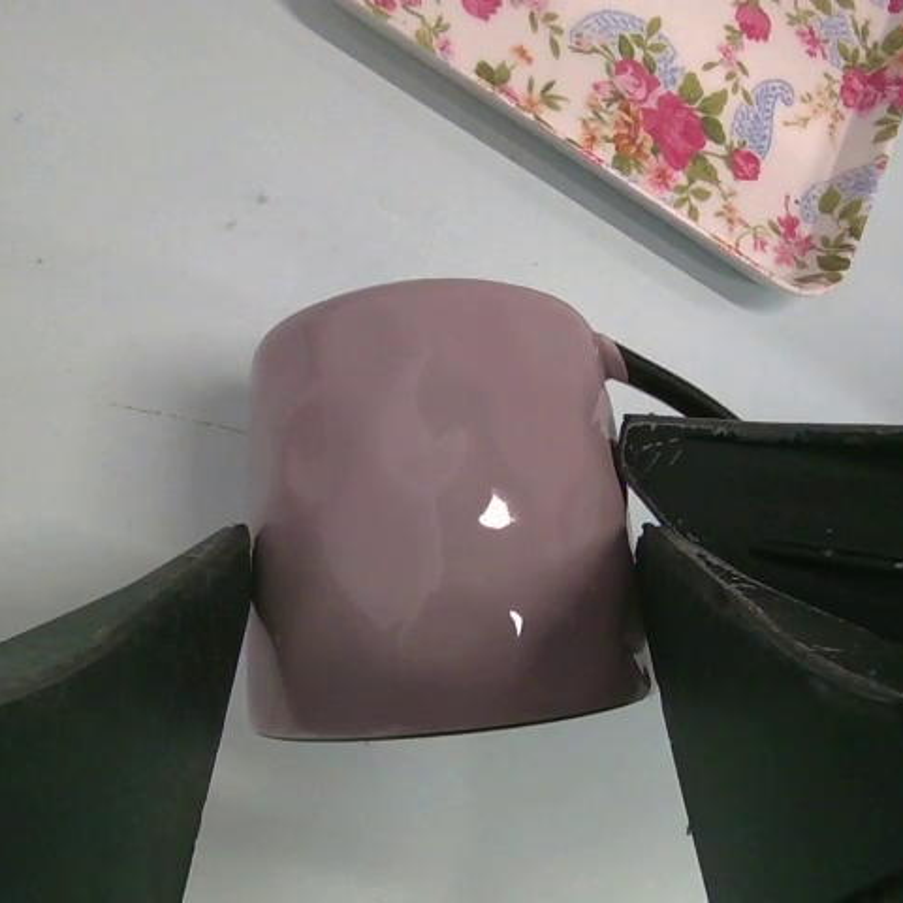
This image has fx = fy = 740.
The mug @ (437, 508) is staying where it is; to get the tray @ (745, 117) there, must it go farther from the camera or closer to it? Closer.
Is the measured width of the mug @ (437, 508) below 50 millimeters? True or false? False.
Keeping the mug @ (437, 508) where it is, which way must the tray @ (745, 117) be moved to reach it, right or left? Left.
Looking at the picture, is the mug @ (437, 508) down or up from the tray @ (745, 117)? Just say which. Down.
